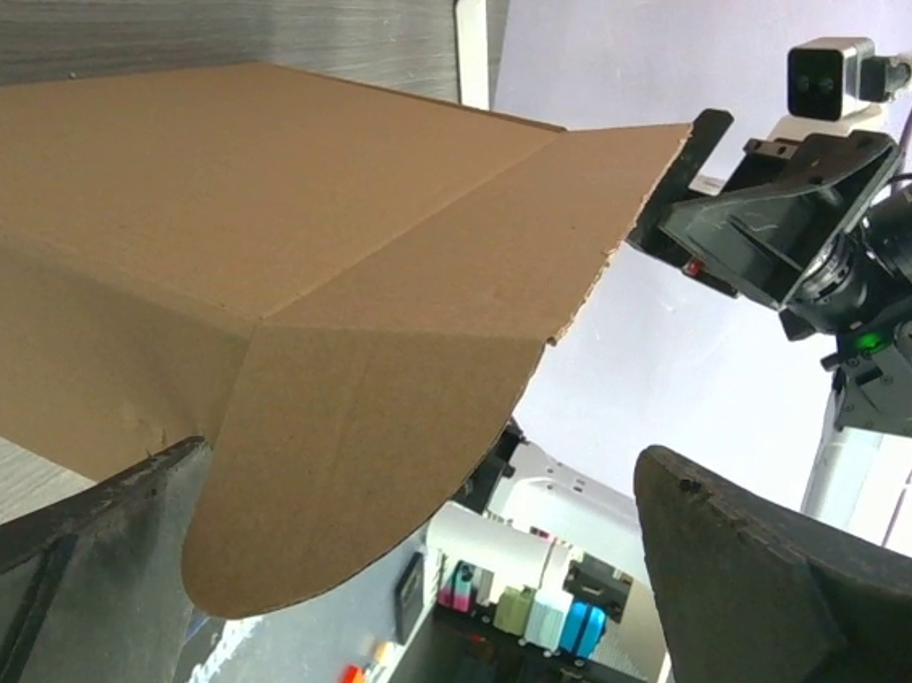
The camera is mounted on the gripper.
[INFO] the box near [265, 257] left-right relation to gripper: left
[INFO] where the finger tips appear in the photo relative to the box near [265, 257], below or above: below
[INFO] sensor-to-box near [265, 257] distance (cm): 15
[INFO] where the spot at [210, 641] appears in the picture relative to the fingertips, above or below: below
